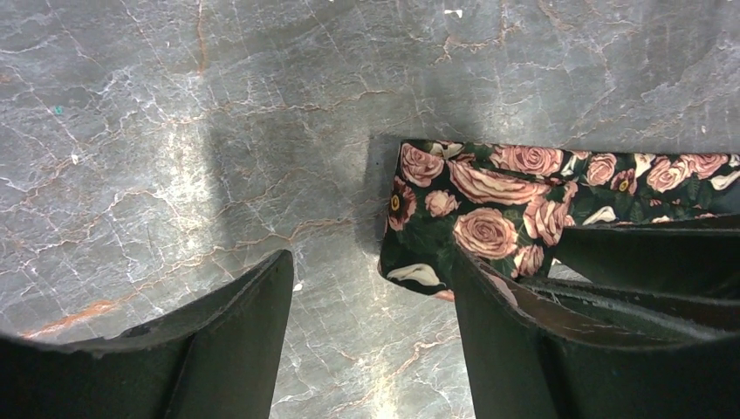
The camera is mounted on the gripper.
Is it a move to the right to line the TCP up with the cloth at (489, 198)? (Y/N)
Y.
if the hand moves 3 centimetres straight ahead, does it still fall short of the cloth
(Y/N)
N.
